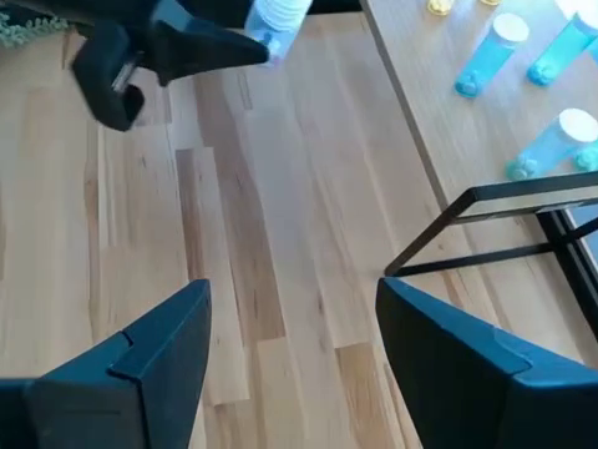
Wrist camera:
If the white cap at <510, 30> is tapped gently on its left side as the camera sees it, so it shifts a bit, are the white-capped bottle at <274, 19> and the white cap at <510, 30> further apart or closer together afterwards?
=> further apart
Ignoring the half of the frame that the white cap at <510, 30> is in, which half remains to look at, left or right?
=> left
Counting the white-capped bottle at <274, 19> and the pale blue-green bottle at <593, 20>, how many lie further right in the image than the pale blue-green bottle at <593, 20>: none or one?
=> none
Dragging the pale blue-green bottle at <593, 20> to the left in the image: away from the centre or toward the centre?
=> toward the centre
